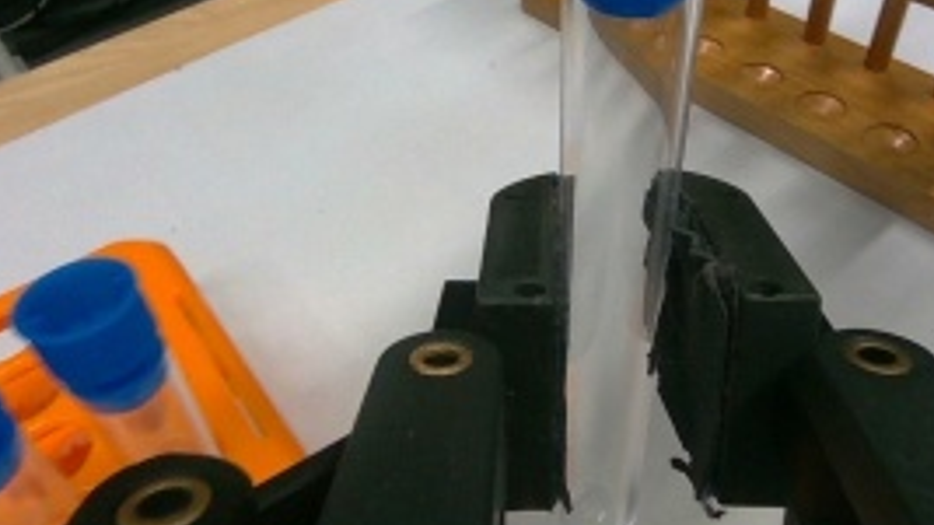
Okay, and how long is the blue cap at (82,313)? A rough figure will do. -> From one end to the other, the blue cap at (82,313) is roughly 2 centimeters.
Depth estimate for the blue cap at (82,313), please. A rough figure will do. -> In camera coordinates, the blue cap at (82,313) has a depth of 10 centimeters.
